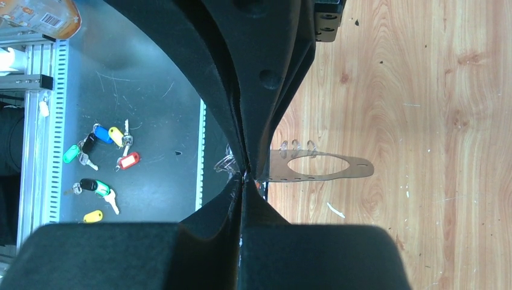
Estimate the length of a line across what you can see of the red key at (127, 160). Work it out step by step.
Actual size ≈ 4.7 cm
Edges: (119, 165), (139, 155)
Apparent size = √((139 − 119)² + (165 − 155)²) = 22 px
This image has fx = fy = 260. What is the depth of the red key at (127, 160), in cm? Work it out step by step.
Distance = focal length × actual size / apparent size = 260 × 4.7 / 22 = 55.5 cm
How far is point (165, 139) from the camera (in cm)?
49.6
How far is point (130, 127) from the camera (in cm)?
52.1
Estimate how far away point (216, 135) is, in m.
0.465
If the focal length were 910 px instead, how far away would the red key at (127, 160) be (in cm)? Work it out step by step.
Distance = focal length × actual size / apparent size = 910 × 4.7 / 22 = 194.4 cm
